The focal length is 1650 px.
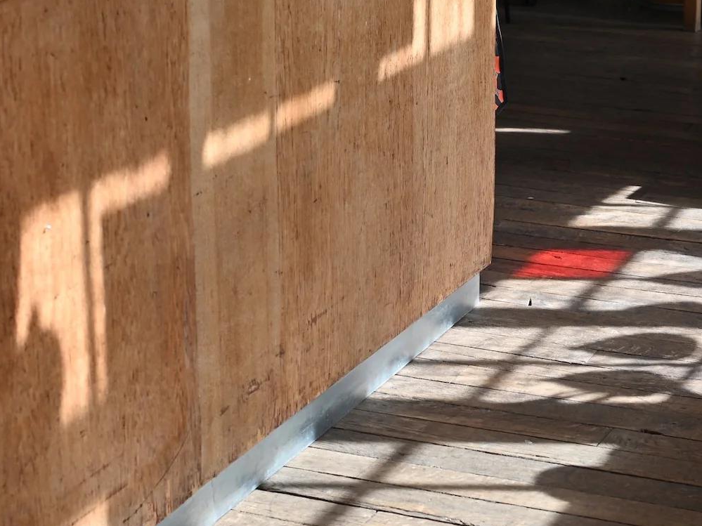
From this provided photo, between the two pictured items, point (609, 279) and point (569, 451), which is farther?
point (609, 279)

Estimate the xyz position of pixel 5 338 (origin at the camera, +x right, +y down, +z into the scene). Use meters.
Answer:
(-0.47, 0.10, 2.28)

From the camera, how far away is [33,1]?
2241 mm

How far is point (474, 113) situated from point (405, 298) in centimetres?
49

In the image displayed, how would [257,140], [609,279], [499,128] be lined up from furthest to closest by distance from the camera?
[499,128], [609,279], [257,140]

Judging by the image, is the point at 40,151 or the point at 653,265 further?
the point at 653,265

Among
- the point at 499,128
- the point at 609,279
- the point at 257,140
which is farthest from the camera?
the point at 499,128

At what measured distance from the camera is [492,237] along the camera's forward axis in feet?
14.3

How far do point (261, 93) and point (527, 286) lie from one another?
4.68 feet

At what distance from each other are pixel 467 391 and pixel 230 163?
0.95 meters

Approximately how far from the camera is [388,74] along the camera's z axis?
10.8 feet

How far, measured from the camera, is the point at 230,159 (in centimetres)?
276

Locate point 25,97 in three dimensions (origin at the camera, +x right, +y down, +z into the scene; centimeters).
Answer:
(-43, -22, 225)

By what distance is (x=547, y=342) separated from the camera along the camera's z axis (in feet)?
12.2

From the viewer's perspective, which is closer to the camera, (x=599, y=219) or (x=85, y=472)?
(x=85, y=472)

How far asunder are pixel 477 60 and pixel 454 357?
0.67m

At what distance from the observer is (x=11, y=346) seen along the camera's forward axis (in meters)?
2.29

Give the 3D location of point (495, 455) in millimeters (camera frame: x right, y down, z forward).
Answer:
(280, 373, 3172)

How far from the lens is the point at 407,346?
3622 millimetres

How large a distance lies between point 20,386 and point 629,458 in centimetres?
130

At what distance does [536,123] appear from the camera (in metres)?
5.53

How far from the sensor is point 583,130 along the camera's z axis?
5.44 metres

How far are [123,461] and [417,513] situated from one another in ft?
2.00
